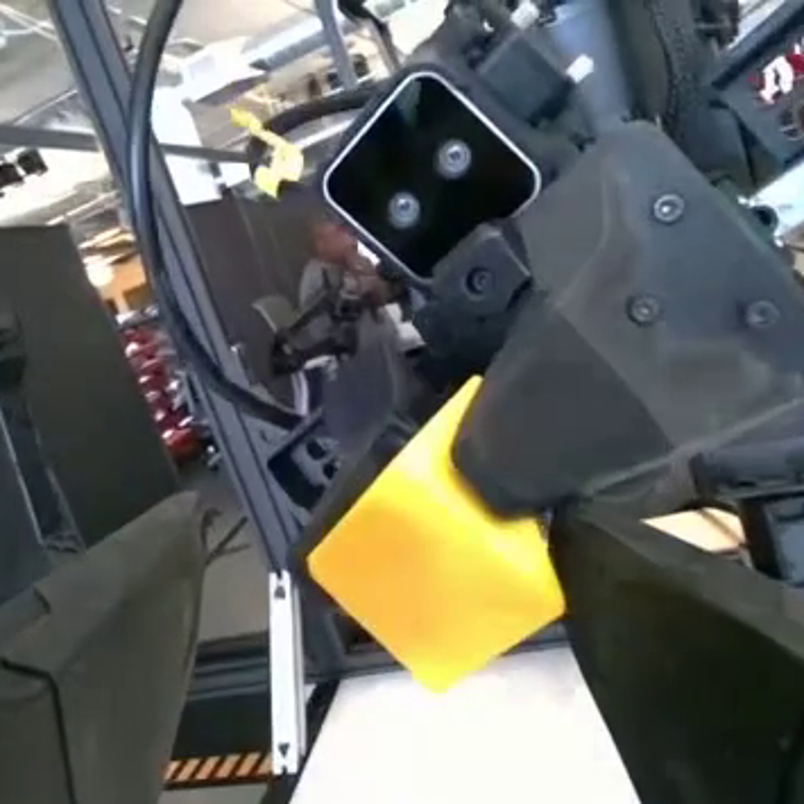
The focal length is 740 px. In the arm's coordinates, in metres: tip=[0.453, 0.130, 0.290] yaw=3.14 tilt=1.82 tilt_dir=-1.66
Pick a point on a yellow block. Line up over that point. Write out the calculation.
Yellow block: at (440, 556)
Going straight down, the gripper lands at: (418, 663)
Gap right in the image ≈ 0.008 m
Gap up in the image ≈ -0.004 m
Image right, in the arm's axes = (cos(yaw), sin(yaw)) = (cos(3.14), sin(3.14)) = (-1.000, 0.002)
Image up, in the arm's axes = (-sin(yaw), cos(yaw)) = (-0.002, -1.000)
Move = gap right × image right + gap up × image up = 0.008 × (-1.000, 0.002) + (-0.004) × (-0.002, -1.000) = (-0.008, 0.004) m
Goal = tip + move = (0.453, 0.130) + (-0.008, 0.004) = (0.445, 0.134) m
Length of the move = √((-0.008)² + 0.004²) = 0.009 m
Lined up before the move (within 0.02 m)? 0.009 < 0.02, so yes
